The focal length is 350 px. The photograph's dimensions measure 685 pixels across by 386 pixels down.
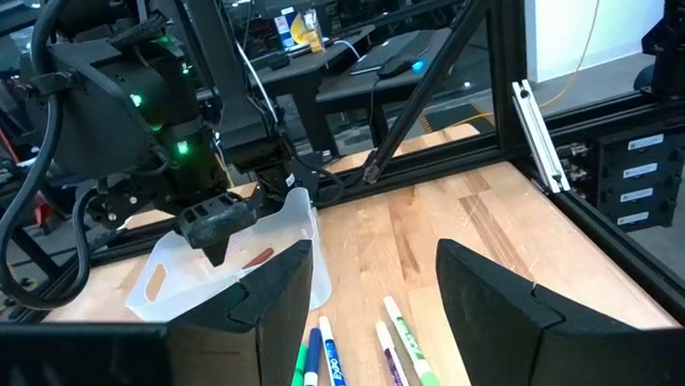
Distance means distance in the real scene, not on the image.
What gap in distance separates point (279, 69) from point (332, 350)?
0.85 meters

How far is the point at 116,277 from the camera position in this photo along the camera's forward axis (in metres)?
0.54

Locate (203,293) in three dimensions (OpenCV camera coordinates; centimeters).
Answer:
(-13.1, 9.0, 32.0)

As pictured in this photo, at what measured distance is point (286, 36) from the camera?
1250 millimetres

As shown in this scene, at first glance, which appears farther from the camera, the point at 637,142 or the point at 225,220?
the point at 637,142

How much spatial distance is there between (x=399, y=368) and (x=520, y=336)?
238 mm

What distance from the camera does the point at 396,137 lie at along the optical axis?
18.80 inches

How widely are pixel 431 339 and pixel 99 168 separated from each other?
29.1 cm

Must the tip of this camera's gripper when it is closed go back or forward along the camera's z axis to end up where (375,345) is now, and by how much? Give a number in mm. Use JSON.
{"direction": "forward", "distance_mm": 199}

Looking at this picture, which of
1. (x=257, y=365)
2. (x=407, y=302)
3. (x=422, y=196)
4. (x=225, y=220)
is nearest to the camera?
(x=257, y=365)

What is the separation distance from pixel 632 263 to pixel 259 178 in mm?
438

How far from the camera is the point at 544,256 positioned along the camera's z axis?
1.107 feet

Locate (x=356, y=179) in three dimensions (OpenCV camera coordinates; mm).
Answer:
(17, -25, 518)

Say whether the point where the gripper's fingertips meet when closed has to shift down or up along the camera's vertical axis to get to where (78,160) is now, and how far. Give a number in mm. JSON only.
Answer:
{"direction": "up", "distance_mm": 44}

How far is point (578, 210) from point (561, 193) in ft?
0.13

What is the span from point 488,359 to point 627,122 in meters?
0.54

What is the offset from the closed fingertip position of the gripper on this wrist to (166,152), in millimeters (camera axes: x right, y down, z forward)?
(-140, -50, 141)

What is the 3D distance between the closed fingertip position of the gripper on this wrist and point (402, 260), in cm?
28.8

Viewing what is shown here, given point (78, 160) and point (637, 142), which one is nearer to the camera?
point (78, 160)

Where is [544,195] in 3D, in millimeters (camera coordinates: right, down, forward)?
(238, -1, 413)

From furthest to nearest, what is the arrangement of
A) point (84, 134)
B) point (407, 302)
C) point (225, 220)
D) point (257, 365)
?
point (407, 302) → point (225, 220) → point (84, 134) → point (257, 365)

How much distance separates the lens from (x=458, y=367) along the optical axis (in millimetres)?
271

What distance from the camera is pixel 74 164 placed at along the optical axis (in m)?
0.24

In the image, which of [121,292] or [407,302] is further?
[121,292]

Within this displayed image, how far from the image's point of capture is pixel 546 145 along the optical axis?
0.42 meters

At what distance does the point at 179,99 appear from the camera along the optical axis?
248mm

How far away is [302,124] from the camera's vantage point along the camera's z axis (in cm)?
95.4
